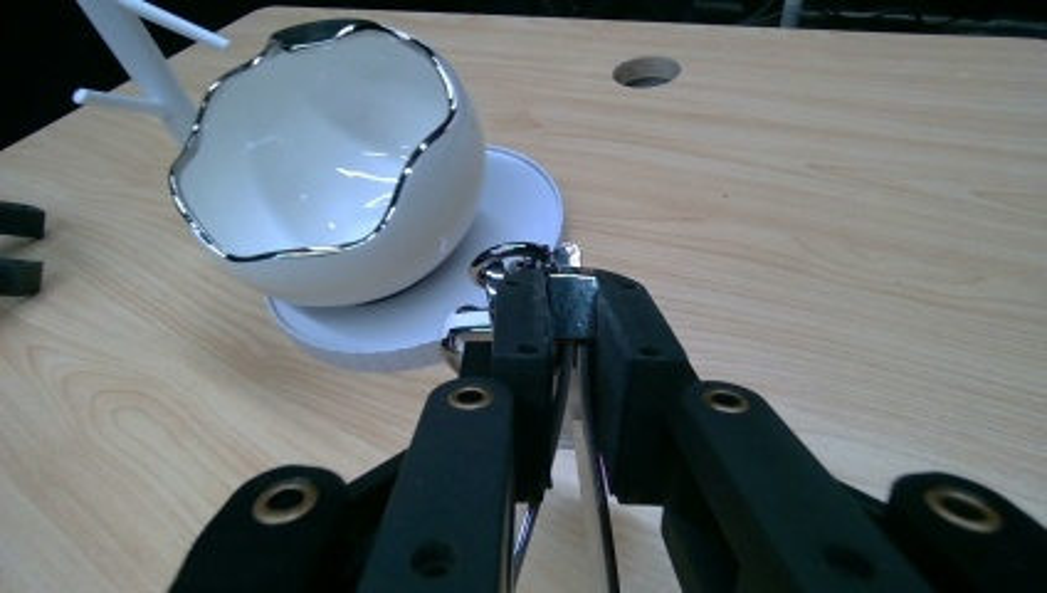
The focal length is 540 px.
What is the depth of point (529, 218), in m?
0.287
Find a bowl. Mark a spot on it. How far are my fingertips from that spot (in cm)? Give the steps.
Where the fingertips would meet: at (565, 327), depth ~ 11.2 cm
Bowl: at (329, 166), depth ~ 29.6 cm
Forward = object depth - fingertip depth = 29.6 - 11.2 = 18.4 cm
Right of the fingertips ~ -11.5 cm
Down from the fingertips ~ -7.8 cm
Straight-line distance = sqrt(forward**2 + right**2 + down**2) = sqrt(18.4**2 + (-11.5)**2 + (-7.8)**2) = 23.1 cm
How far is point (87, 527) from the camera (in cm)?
22.3
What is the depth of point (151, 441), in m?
0.248
